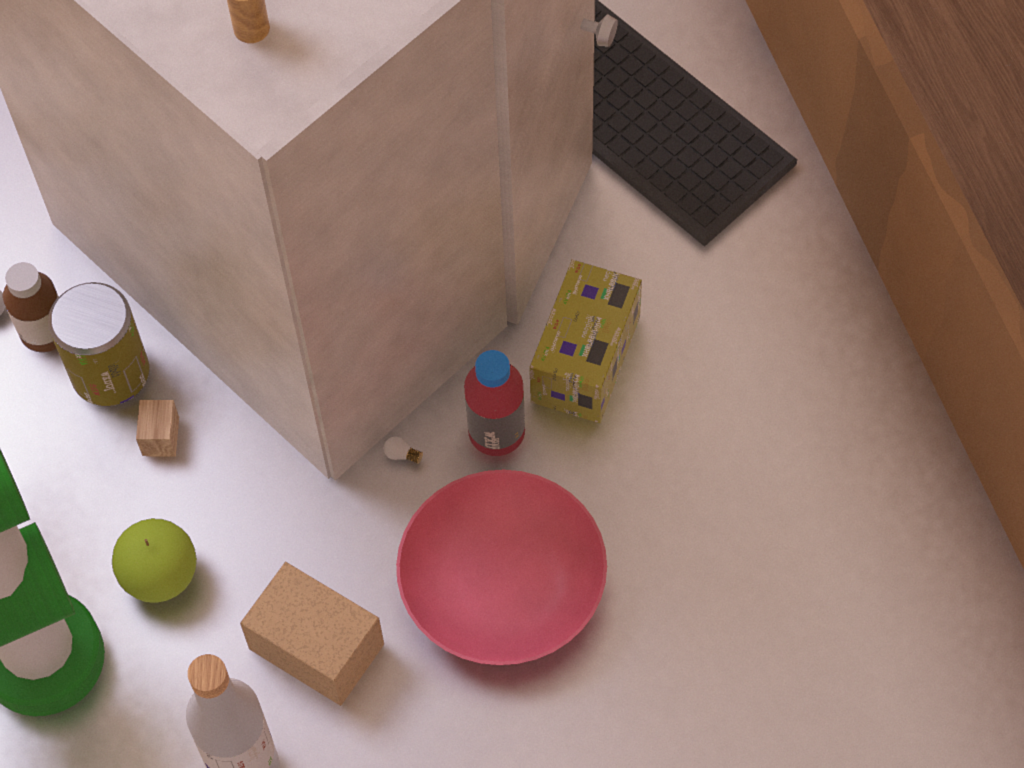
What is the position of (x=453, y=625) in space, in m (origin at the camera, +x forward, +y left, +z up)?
(2.013, 0.051, -0.211)

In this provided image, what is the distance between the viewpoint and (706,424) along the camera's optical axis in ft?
6.920

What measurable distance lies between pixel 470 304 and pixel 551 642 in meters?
0.312

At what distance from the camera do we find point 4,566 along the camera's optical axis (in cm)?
181.7

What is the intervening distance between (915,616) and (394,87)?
69.3 centimetres

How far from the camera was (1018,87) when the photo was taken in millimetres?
3105

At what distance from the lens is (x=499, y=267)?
2056 mm

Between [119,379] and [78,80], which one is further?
[119,379]

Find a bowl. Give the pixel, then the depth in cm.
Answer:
(501, 567), 204.5 cm

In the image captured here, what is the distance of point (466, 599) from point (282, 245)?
444 millimetres

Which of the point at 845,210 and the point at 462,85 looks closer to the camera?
the point at 462,85

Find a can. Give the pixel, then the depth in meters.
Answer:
(99, 343), 2.037 meters

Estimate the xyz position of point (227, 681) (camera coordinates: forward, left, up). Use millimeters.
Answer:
(1773, 219, -229)

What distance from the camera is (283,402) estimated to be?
2026 mm

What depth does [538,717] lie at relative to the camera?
1984mm

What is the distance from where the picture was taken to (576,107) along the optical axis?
2.085 m

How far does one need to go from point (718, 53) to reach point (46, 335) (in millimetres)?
718

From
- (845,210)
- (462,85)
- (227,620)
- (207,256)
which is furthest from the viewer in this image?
(845,210)

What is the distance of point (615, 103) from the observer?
225.3 centimetres
